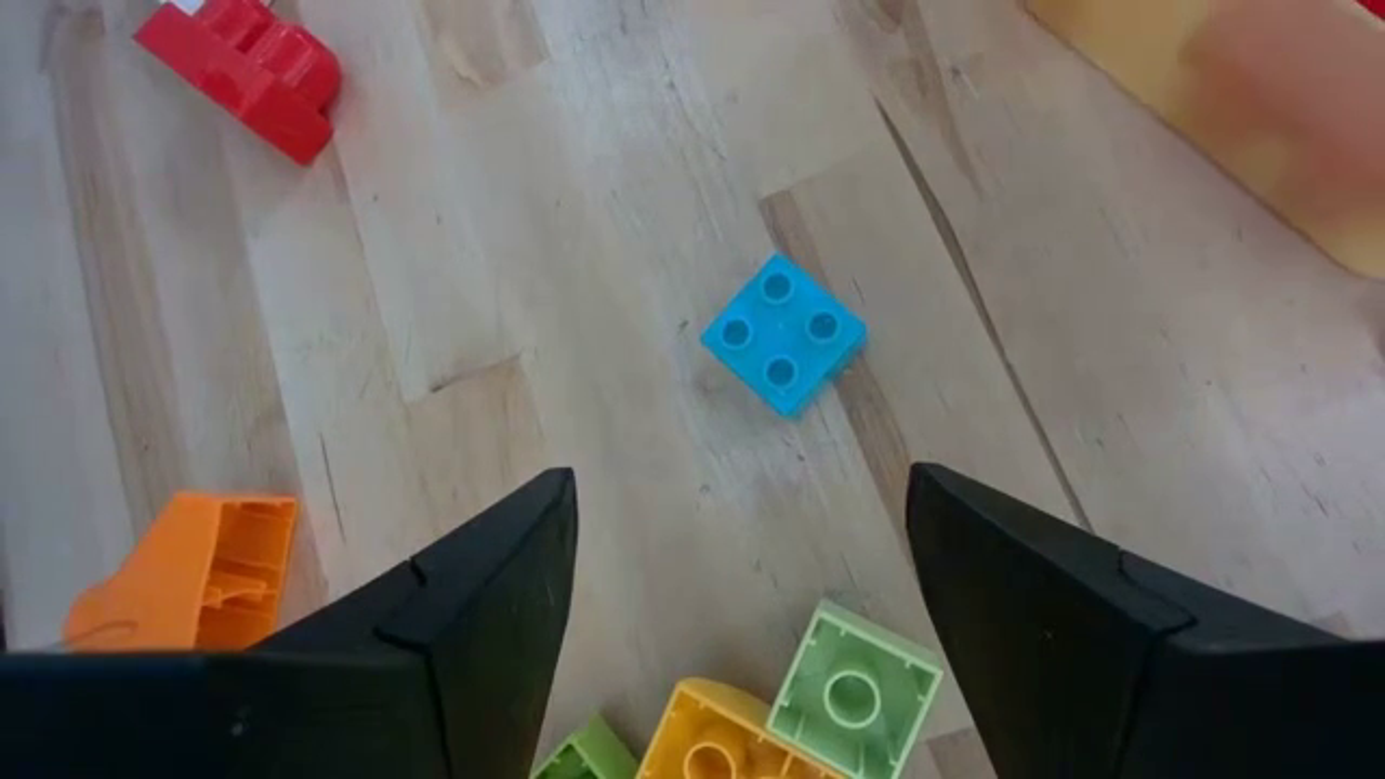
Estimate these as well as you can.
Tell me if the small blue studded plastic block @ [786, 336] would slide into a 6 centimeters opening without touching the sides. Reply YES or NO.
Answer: YES
